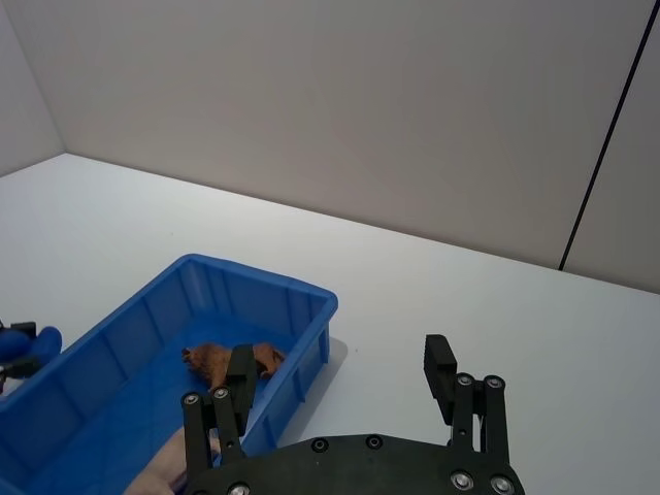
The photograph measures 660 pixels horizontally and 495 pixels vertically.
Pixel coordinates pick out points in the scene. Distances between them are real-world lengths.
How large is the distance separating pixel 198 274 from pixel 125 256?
0.639 feet

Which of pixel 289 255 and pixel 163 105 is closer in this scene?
pixel 289 255

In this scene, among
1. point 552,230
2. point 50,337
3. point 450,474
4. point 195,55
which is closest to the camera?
point 450,474

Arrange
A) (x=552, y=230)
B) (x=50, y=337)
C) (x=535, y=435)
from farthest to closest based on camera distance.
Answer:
(x=552, y=230) > (x=50, y=337) > (x=535, y=435)

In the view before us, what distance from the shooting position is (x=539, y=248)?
494 mm

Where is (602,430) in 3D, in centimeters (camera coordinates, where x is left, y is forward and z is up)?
(-22.3, 32.7, -14.8)

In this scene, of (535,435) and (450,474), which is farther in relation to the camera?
(535,435)

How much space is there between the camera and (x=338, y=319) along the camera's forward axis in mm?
442

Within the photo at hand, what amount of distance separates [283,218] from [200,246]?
129 millimetres

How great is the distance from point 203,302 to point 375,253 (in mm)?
225

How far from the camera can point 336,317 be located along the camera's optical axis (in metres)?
0.445

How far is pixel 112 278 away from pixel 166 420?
24.4cm

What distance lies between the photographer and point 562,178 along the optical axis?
1.444 ft

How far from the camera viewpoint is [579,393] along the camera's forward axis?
355mm

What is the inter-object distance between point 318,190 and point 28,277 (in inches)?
16.01

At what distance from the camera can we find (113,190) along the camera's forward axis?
720 millimetres

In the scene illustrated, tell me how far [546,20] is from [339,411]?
0.405 m

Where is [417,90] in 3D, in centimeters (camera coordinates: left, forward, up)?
(-10.2, 46.5, 18.2)

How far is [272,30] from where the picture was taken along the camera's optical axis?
1.675ft

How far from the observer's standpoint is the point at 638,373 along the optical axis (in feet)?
1.206

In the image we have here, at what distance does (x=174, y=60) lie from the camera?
0.612 meters

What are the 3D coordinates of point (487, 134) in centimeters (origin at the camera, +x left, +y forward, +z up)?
(-17.9, 45.4, 12.8)

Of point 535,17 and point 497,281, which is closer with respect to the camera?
point 535,17
